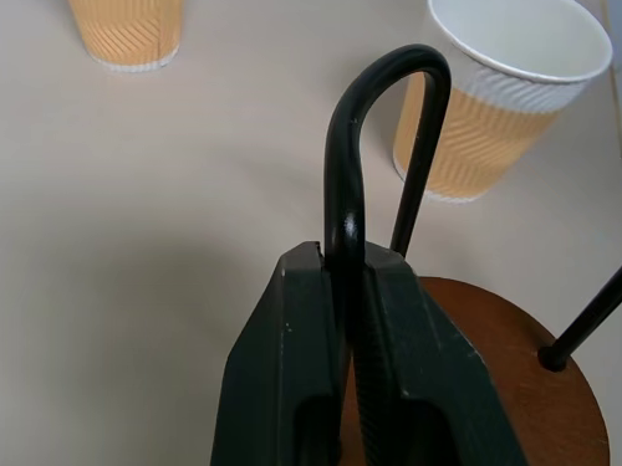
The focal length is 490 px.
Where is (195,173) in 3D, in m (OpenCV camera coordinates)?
(-0.057, -0.029, 0.238)

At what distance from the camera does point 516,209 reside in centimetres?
25.7

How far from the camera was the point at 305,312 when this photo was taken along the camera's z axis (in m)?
0.07

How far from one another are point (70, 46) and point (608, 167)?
0.32 metres

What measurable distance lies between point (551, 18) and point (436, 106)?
14.5 centimetres

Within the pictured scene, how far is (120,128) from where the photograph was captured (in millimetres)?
248

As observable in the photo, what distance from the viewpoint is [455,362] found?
65 millimetres

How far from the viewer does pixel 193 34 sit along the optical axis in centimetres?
29.5

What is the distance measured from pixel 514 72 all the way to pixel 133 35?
0.609 feet

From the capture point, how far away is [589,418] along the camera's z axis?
0.14 metres

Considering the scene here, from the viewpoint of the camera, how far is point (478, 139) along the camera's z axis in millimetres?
216

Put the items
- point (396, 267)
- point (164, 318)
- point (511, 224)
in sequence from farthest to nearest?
point (511, 224), point (164, 318), point (396, 267)

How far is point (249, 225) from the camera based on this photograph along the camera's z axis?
8.86 inches

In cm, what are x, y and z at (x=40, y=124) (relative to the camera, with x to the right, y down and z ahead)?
(-13.9, -5.6, 24.2)

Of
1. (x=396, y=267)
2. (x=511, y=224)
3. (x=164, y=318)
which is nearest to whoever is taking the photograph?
(x=396, y=267)

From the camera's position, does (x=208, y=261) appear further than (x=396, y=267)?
Yes

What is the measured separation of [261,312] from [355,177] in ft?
0.09

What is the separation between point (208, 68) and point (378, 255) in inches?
9.11

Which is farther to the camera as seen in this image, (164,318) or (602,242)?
(602,242)

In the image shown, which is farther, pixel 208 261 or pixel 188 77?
pixel 188 77

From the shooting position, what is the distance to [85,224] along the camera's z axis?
0.701ft

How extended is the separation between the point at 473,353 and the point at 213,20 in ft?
0.96

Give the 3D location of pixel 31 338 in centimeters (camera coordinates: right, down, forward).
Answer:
(-10.8, 4.1, 18.3)
